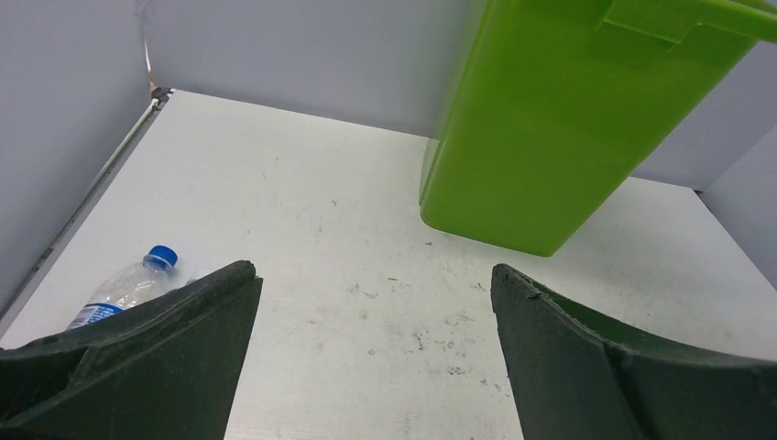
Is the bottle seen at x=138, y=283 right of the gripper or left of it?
Left.
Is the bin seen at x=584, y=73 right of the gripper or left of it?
Right.
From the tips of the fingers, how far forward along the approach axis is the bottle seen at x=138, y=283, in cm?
About 12.3 cm.
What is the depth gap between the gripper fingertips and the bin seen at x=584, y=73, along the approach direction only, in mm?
About 297 mm.
